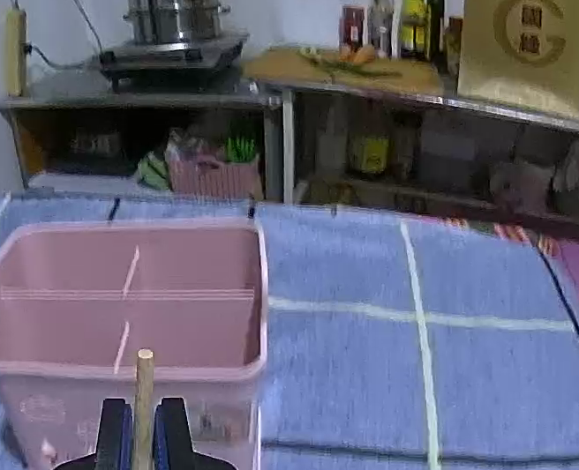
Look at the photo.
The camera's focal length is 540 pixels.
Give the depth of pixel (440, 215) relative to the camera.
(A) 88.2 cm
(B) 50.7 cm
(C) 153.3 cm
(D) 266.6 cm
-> (C) 153.3 cm
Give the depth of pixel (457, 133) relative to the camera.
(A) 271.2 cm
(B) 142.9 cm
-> (B) 142.9 cm
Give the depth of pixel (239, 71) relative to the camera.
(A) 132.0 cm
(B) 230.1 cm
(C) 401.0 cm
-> (A) 132.0 cm
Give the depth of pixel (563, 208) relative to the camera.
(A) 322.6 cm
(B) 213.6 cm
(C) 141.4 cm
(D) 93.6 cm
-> (C) 141.4 cm
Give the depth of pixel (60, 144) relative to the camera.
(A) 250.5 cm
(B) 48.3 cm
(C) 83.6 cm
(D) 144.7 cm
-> (D) 144.7 cm
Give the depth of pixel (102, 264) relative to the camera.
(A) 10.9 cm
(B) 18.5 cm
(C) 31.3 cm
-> (C) 31.3 cm
